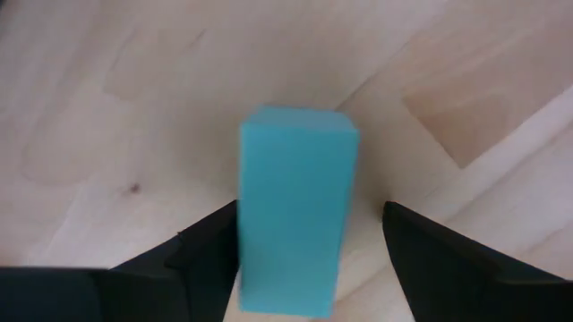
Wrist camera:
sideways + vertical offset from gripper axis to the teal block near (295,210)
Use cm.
0.8 centimetres left, then 1.6 centimetres up.

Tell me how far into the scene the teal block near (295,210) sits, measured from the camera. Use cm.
8.0 centimetres.

